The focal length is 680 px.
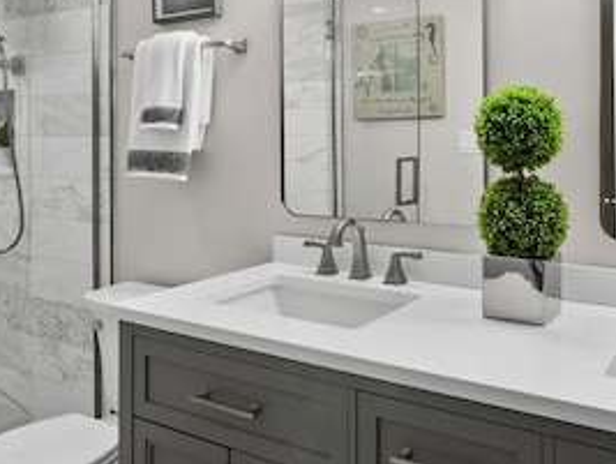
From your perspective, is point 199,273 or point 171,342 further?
point 199,273

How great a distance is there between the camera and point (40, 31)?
255 centimetres

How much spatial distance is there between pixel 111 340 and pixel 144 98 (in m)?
0.80

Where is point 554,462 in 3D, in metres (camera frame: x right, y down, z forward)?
(0.39, 0.35, 1.08)

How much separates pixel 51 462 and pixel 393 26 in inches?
59.4

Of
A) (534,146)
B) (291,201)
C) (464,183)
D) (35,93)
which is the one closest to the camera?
(534,146)

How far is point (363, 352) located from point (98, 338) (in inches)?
59.3

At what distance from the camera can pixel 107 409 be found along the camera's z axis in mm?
2486

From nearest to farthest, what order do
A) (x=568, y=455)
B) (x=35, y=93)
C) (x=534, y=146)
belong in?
1. (x=568, y=455)
2. (x=534, y=146)
3. (x=35, y=93)

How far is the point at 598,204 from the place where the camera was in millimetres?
1559

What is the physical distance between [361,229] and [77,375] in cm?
139

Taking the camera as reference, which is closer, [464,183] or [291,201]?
[464,183]

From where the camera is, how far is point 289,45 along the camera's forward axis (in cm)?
203

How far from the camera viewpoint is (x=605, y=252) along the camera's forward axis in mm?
1573

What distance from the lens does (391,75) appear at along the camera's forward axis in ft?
6.05

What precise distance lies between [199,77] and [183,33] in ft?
0.51

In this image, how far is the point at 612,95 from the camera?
1.49 m

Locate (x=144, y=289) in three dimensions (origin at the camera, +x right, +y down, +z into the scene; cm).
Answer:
(-55, 18, 246)

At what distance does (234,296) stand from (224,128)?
69 centimetres

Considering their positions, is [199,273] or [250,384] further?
[199,273]

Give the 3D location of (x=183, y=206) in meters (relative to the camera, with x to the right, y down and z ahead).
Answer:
(-0.42, -0.10, 2.42)

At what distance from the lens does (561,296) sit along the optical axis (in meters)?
1.59

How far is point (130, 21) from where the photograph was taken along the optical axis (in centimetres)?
249
